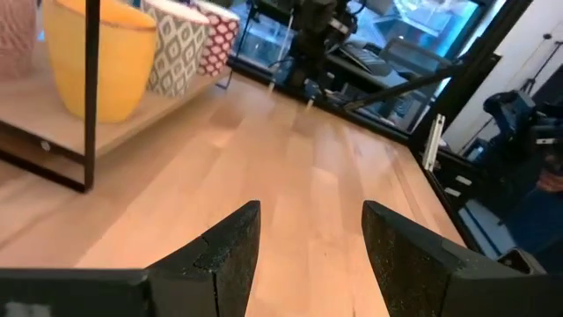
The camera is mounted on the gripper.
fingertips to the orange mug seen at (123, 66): 0.16 m left, then 0.05 m up, then 0.17 m forward
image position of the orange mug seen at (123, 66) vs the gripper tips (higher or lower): higher
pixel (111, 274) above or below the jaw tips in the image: below
